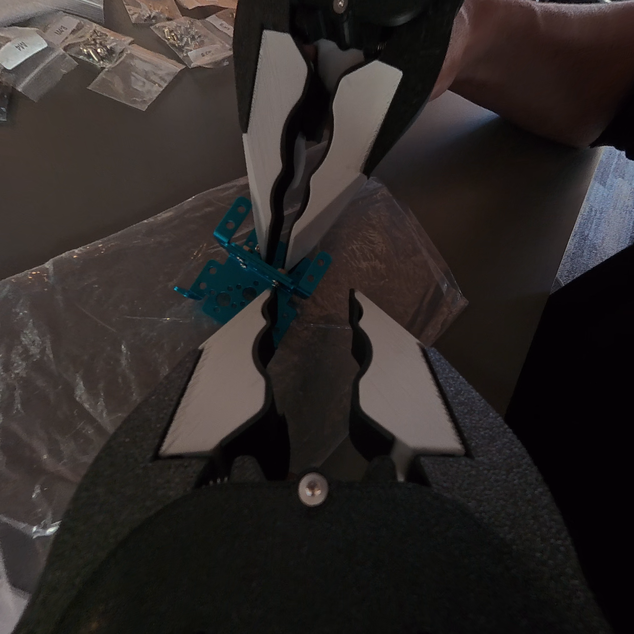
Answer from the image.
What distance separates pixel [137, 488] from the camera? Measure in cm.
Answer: 5.5cm
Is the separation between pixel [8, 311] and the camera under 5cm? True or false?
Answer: false
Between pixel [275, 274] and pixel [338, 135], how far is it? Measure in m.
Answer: 0.070m
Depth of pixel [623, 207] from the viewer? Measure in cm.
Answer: 168.0cm
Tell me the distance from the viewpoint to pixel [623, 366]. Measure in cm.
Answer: 15.4cm
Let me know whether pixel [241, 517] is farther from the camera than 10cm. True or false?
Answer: false
